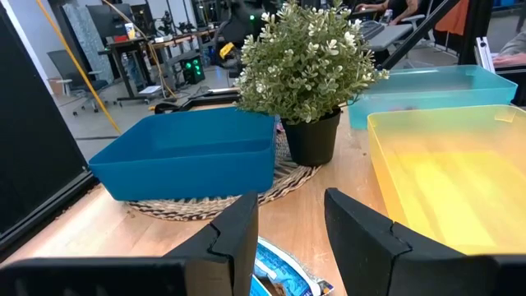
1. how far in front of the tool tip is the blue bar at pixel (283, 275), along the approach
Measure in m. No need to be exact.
0.08 meters.
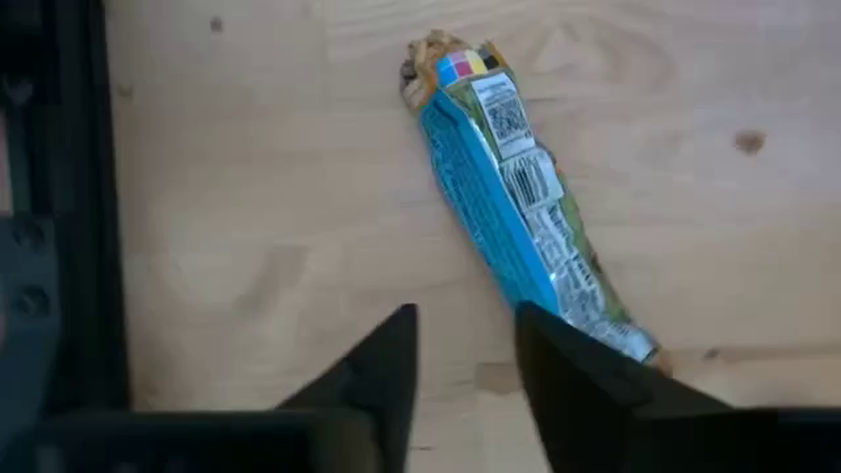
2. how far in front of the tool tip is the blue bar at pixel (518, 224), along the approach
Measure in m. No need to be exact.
0.03 meters.
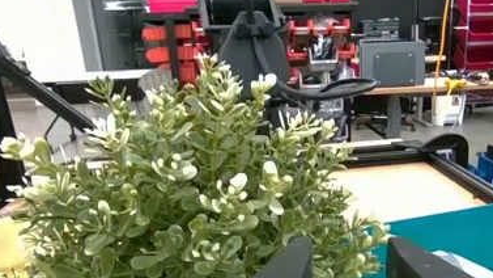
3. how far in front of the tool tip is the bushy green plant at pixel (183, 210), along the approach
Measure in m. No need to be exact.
0.06 meters.
